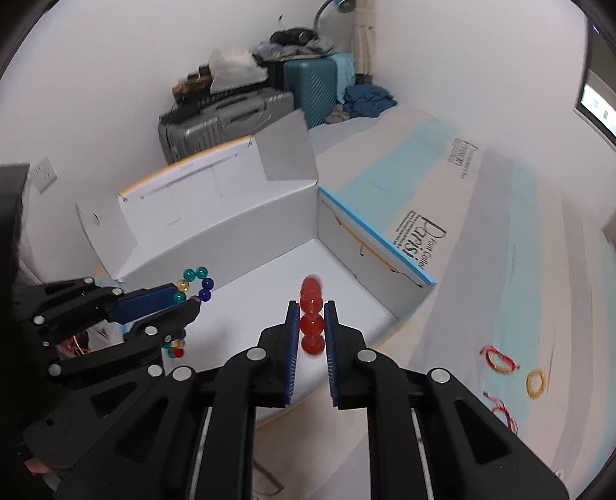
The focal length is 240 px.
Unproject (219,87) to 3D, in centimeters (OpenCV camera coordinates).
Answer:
(-28.2, -50.9, 58.8)

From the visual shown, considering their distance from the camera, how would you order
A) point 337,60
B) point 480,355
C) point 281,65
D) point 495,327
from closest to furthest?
point 480,355, point 495,327, point 281,65, point 337,60

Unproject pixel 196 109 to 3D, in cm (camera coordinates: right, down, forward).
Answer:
(-34.2, -42.6, 57.7)

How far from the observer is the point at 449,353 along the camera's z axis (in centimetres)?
30.4

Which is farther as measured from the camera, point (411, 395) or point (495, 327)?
point (495, 327)

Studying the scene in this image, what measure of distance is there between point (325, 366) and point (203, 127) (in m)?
0.636

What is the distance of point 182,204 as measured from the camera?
0.466 metres

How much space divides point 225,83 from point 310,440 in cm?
88.4

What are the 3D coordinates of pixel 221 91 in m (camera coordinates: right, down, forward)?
(-0.285, -0.518, 0.620)

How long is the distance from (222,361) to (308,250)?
0.780ft

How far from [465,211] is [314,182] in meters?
0.448

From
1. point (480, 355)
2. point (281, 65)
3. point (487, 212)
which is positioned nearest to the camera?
point (480, 355)

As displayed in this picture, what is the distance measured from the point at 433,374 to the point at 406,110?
1.128 m

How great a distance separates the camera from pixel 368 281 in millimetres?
362

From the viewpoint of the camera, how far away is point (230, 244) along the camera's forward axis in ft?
1.113

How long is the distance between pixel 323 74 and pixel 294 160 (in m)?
0.636

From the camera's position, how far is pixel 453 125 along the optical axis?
2.683 feet

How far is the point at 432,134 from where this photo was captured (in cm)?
77.7

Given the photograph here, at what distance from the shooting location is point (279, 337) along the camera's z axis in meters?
0.090

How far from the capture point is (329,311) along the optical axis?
11.0cm

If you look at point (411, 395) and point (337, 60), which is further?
point (337, 60)

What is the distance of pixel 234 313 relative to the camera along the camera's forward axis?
13.78 inches

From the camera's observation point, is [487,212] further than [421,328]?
Yes
